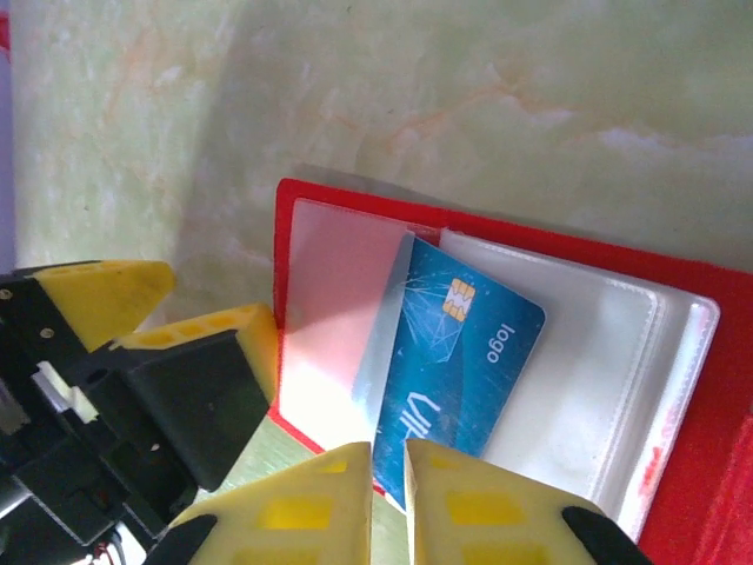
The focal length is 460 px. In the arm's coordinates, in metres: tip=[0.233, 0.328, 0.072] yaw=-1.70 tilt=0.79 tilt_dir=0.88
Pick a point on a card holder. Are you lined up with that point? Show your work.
Card holder: at (693, 505)
Spot straight below the gripper: (499, 402)
Gap right in the picture ≈ 0.045 m
Gap up in the picture ≈ -0.019 m
Picture right, in the arm's axes = (cos(yaw), sin(yaw)) = (cos(-1.70), sin(-1.70)) = (-0.129, -0.992)
Picture up, in the arm's axes = (-sin(yaw), cos(yaw)) = (0.992, -0.129)
Move = gap right × picture right + gap up × picture up = 0.045 × (-0.129, -0.992) + (-0.019) × (0.992, -0.129) = (-0.025, -0.042) m
Target = tip + move = (0.233, 0.328) + (-0.025, -0.042) = (0.208, 0.286) m
Distance to move = √((-0.025)² + (-0.042)²) = 0.049 m
Lined up (within 0.02 m)? 0.049 ≥ 0.02, so no
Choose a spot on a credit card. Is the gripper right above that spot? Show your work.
Credit card: at (460, 366)
Spot straight below the gripper: (499, 402)
Gap right in the picture ≈ -0.012 m
Gap up in the picture ≈ 0.009 m
Picture right, in the arm's axes = (cos(yaw), sin(yaw)) = (cos(-1.70), sin(-1.70)) = (-0.129, -0.992)
Picture up, in the arm's axes = (-sin(yaw), cos(yaw)) = (0.992, -0.129)
Move = gap right × picture right + gap up × picture up = -0.012 × (-0.129, -0.992) + 0.009 × (0.992, -0.129) = (0.010, 0.011) m
Target = tip + move = (0.233, 0.328) + (0.010, 0.011) = (0.243, 0.339) m
Distance to move = √(0.010² + 0.011²) = 0.015 m
Lined up (within 0.02 m)? 0.015 < 0.02, so yes
